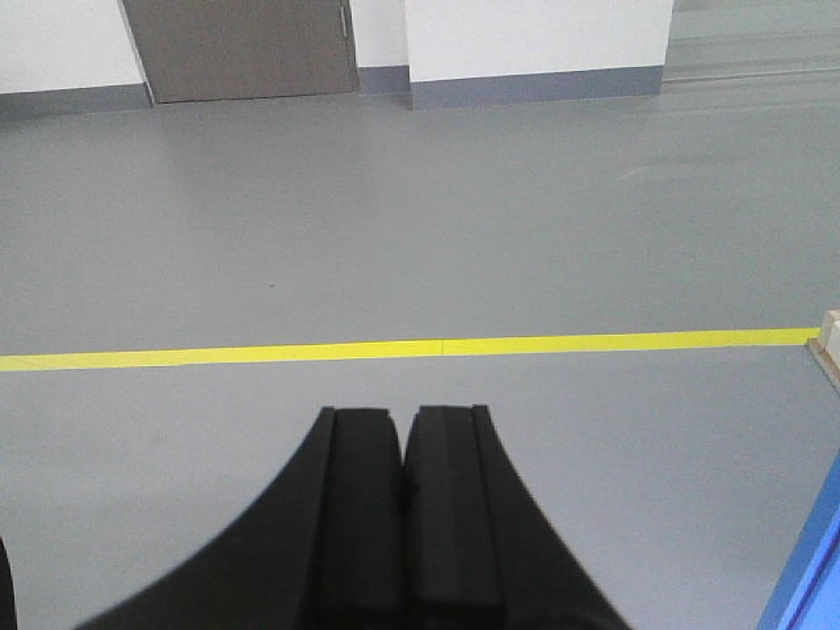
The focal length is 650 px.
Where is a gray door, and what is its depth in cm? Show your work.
Position in the image: (243, 45)
Edge pixels: (138, 51), (355, 51)
Size in the image = 355 - 138 = 217 px
Physical size: about 92.2 cm
Depth = focal length * physical size / size in the image = 650 * 92.2 / 217 = 276.2 cm
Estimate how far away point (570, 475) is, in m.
1.150
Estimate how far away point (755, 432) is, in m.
1.189
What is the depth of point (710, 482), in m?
1.114
